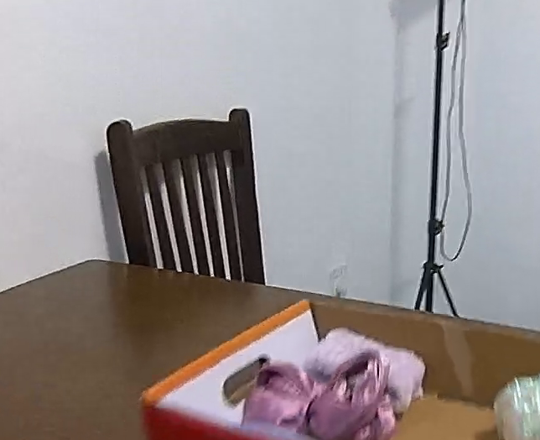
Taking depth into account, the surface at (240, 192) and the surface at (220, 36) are 34 cm apart.
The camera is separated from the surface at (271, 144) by 151 cm.
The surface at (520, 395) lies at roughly 41 cm from the camera.
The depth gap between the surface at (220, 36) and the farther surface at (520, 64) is 45 cm.
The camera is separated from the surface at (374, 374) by 45 cm.
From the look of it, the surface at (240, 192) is 135 cm from the camera.
